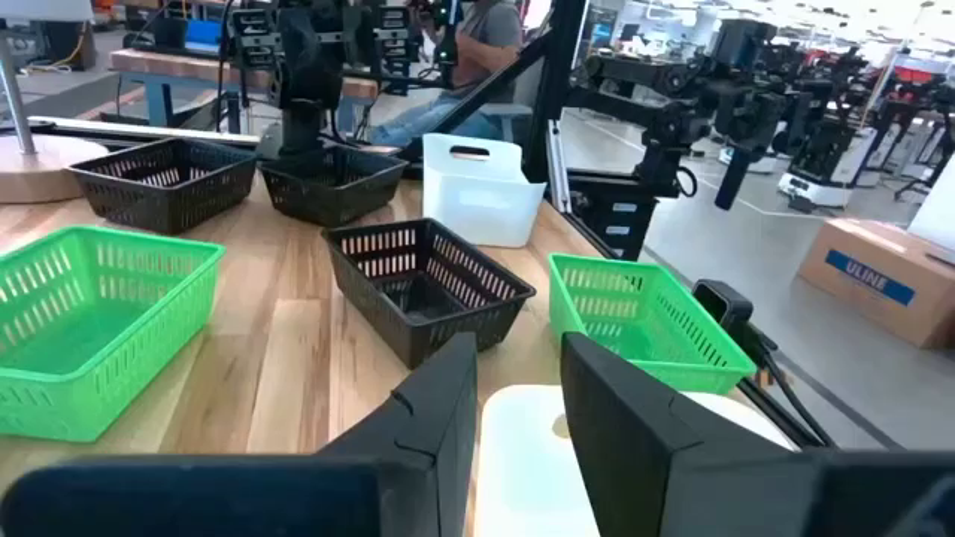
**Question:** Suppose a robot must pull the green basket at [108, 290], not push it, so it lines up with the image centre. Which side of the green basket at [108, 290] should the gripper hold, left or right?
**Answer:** Right.

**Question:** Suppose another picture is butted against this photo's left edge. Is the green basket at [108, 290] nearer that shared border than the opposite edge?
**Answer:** Yes.

